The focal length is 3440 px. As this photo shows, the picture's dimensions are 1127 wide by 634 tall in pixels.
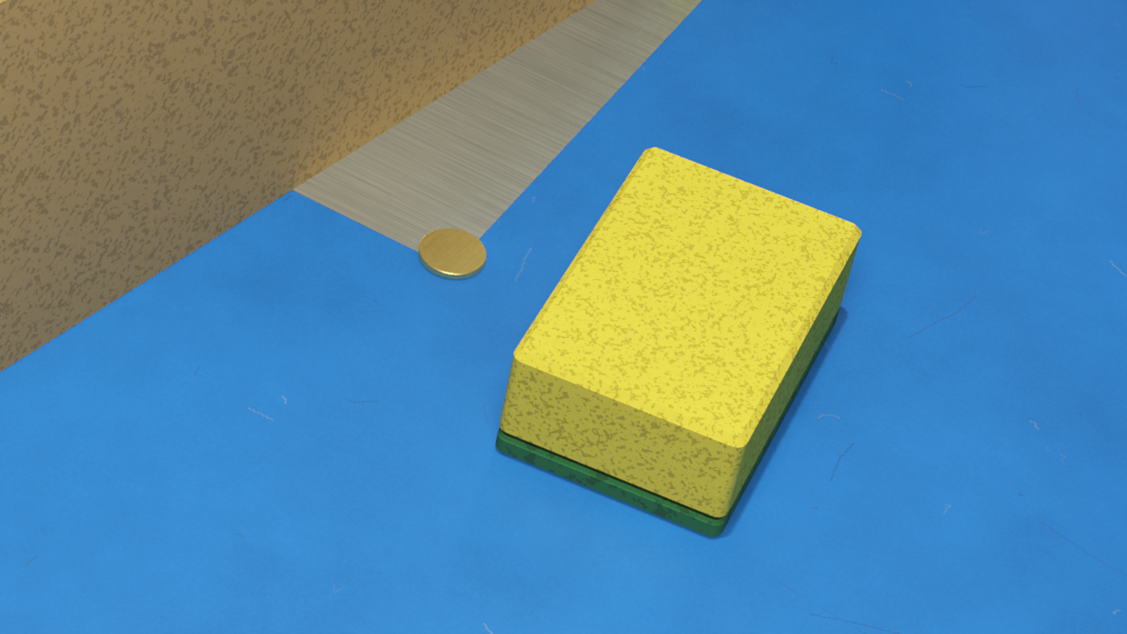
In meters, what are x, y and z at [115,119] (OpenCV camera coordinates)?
(-0.108, -0.048, 0.831)

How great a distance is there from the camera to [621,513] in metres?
0.85

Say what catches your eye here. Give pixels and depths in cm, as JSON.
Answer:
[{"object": "coin", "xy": [452, 253], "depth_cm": 90.8}]

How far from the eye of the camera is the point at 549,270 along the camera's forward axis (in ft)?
3.00

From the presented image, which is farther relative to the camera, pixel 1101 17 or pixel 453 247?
pixel 1101 17

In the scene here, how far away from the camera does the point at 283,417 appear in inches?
33.74

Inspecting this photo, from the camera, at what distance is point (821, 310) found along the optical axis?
87.3 cm

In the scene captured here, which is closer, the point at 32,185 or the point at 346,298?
the point at 32,185

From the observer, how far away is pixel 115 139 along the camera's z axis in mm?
836

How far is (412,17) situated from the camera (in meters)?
0.92

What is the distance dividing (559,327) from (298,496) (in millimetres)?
76

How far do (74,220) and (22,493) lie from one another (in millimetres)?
69

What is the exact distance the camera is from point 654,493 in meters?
0.85

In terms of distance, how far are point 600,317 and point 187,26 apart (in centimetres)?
12.4

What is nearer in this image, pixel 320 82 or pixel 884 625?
pixel 884 625

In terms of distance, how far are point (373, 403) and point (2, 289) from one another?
9.8 centimetres

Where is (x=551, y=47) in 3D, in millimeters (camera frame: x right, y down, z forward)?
(-4, -77, 983)

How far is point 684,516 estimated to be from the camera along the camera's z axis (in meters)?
0.85
